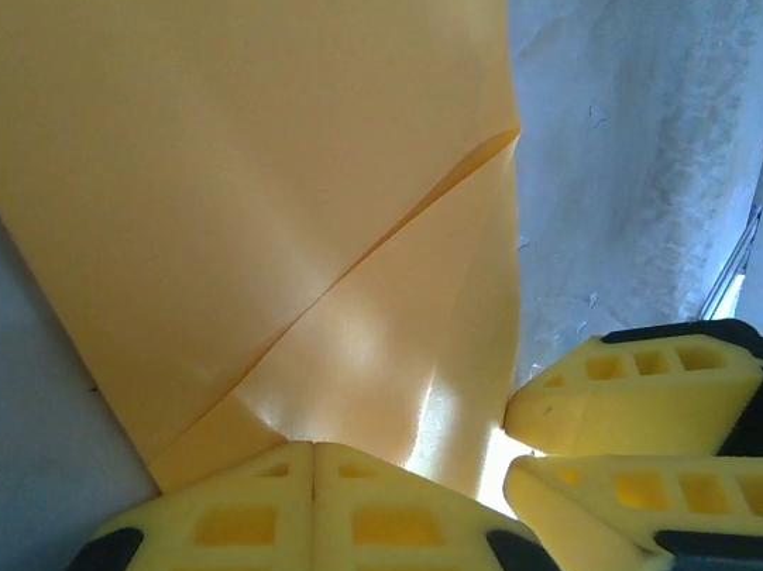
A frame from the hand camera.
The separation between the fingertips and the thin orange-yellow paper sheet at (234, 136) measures 6 centimeters.
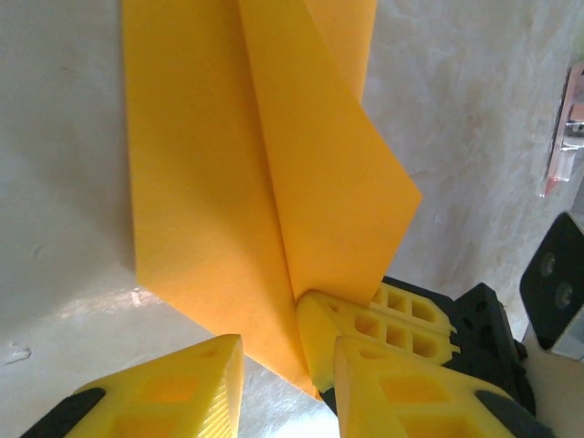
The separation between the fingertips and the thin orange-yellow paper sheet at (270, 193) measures 6 centimeters.
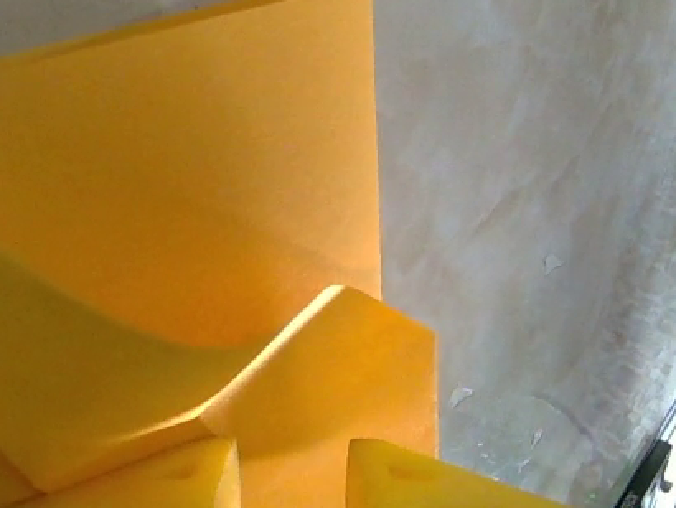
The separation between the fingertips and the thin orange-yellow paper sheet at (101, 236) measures 5 centimeters.
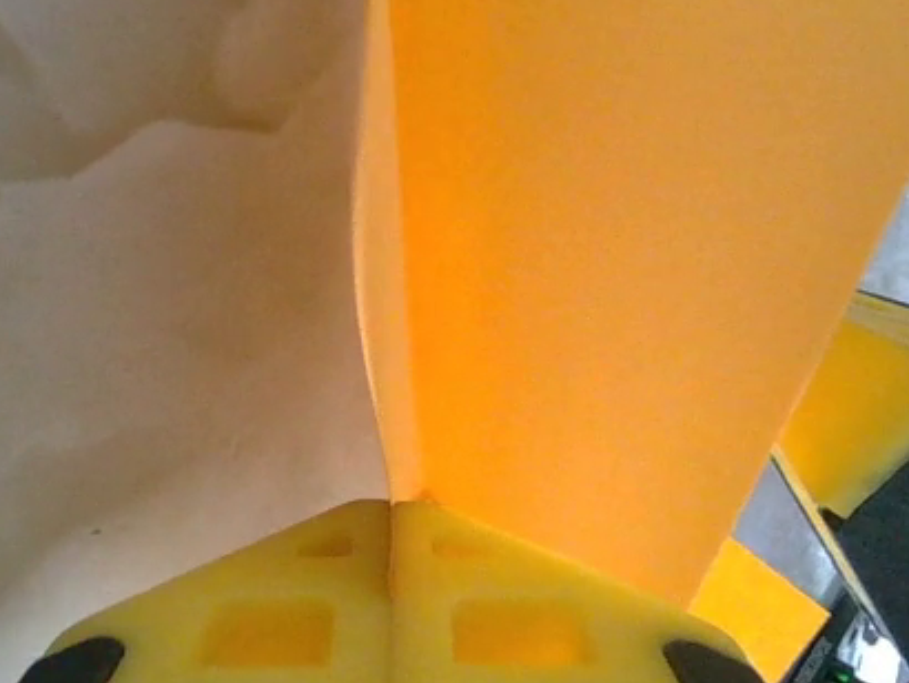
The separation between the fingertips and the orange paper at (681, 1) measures 7 centimeters.
